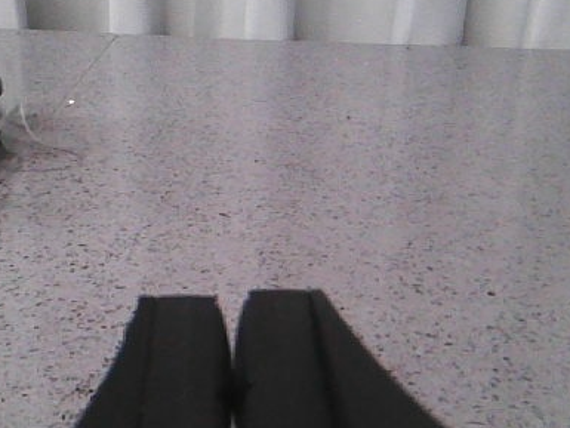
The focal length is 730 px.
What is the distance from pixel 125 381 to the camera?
3.42 inches

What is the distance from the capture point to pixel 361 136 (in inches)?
19.06

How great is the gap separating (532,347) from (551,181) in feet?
0.55

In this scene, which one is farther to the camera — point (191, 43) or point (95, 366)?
point (191, 43)

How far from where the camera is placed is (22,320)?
0.28 meters

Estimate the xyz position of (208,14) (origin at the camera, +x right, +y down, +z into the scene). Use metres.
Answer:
(-0.075, -0.196, 0.701)

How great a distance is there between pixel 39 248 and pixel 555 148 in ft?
1.09

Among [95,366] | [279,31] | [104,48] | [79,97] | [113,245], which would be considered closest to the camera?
[95,366]

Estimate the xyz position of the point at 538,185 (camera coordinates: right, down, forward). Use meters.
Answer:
(0.145, -0.017, 0.439)

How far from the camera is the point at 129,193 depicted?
388mm

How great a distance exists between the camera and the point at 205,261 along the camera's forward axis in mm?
335

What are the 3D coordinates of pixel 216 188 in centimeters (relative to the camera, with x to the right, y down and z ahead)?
(-3.8, -1.4, 40.2)

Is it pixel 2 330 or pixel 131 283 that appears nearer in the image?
pixel 2 330

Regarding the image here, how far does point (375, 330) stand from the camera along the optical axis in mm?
302

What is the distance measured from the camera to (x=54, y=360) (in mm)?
267

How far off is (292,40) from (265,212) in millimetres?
354

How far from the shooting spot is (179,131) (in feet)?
1.55

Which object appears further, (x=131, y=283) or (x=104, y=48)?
(x=104, y=48)

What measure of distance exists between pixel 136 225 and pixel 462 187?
189 millimetres

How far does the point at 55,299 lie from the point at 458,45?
1.763ft

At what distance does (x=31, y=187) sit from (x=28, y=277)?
0.09 metres

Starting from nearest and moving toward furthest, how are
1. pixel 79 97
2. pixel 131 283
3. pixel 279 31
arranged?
pixel 131 283, pixel 79 97, pixel 279 31

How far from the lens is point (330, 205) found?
395mm
